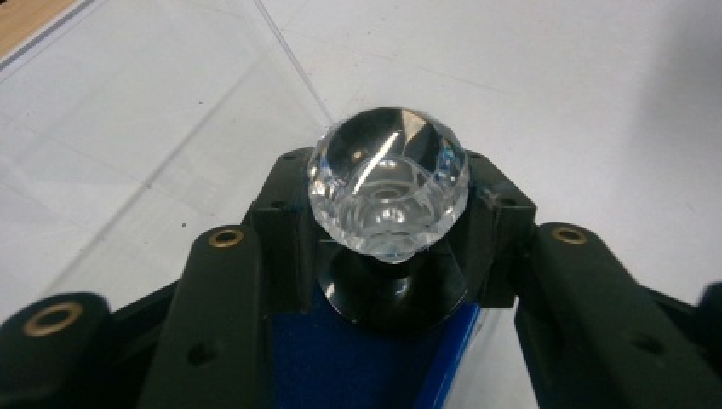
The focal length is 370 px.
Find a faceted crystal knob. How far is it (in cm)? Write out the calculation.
Position in the image: (387, 169)
Opposite edges: (334, 127), (442, 234)
Size in the image = √((442 − 334)² + (234 − 127)²) = 152 px
Real size ≈ 3.7 cm
Distance = focal length × real size / size in the image = 370 × 3.7 / 152 = 9.0 cm
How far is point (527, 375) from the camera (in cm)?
12.4
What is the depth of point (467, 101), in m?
0.184
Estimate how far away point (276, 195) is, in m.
0.084
